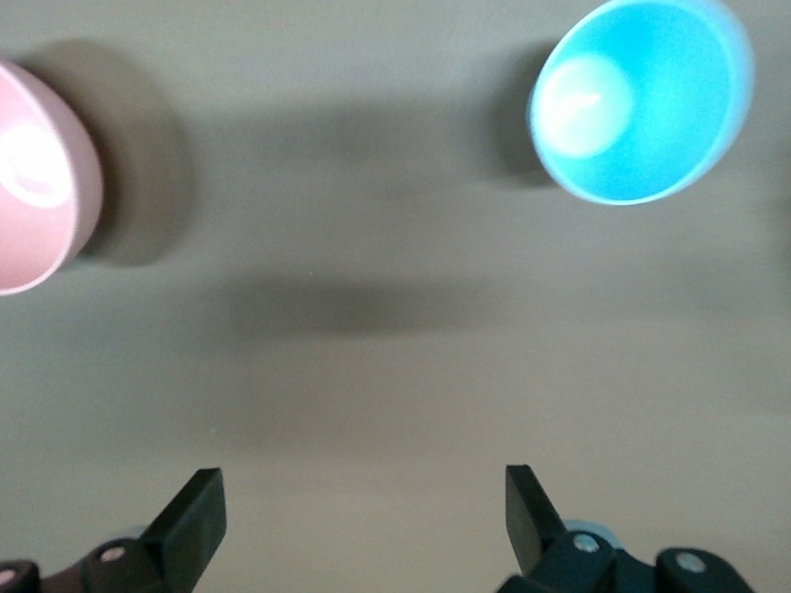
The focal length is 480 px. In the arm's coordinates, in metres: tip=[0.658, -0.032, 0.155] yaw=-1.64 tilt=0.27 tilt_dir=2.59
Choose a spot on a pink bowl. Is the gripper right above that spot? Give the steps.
Pink bowl: at (31, 173)
Where the gripper would land: (410, 303)
Gap right in the image ≈ -0.240 m
Gap up in the image ≈ 0.085 m
Image right, in the arm's axes = (cos(yaw), sin(yaw)) = (cos(-1.64), sin(-1.64)) = (-0.069, -0.998)
Image up, in the arm's axes = (-sin(yaw), cos(yaw)) = (0.998, -0.069)
Move = gap right × image right + gap up × image up = -0.240 × (-0.069, -0.998) + 0.085 × (0.998, -0.069) = (0.101, 0.234) m
Goal = tip + move = (0.658, -0.032) + (0.101, 0.234) = (0.759, 0.202) m
Length of the move = √(0.101² + 0.234²) = 0.255 m
Lined up (within 0.02 m)? 0.255 ≥ 0.02, so no
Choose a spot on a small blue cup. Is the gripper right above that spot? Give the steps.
Small blue cup: at (639, 98)
Where the gripper would land: (410, 303)
Gap right in the image ≈ 0.118 m
Gap up in the image ≈ 0.124 m
Image right, in the arm's axes = (cos(yaw), sin(yaw)) = (cos(-1.64), sin(-1.64)) = (-0.069, -0.998)
Image up, in the arm's axes = (-sin(yaw), cos(yaw)) = (0.998, -0.069)
Move = gap right × image right + gap up × image up = 0.118 × (-0.069, -0.998) + 0.124 × (0.998, -0.069) = (0.116, -0.126) m
Goal = tip + move = (0.658, -0.032) + (0.116, -0.126) = (0.774, -0.158) m
Length of the move = √(0.116² + (-0.126)²) = 0.171 m
Lined up (within 0.02 m)? 0.171 ≥ 0.02, so no
